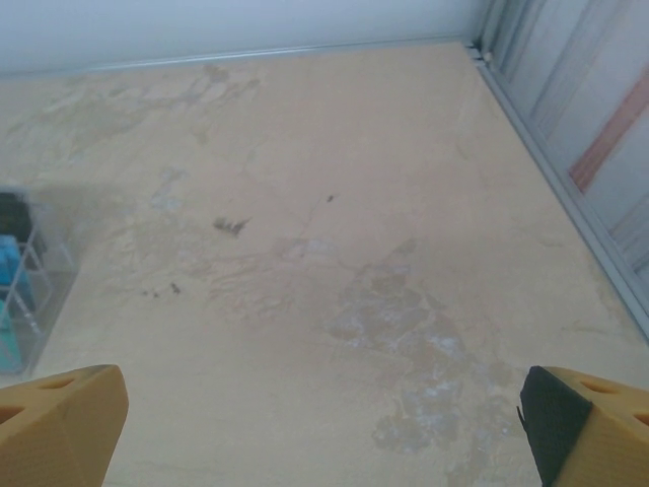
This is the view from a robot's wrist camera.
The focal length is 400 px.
**Question:** In the approach direction, what's the distance between the fingertips and the tray located at x=26, y=294? Round it.
**Answer:** That'd be 17 centimetres.

**Question:** Would the gripper have to move left or right to meet the tray located at x=26, y=294?
**Answer:** It's left for the tray located at x=26, y=294.

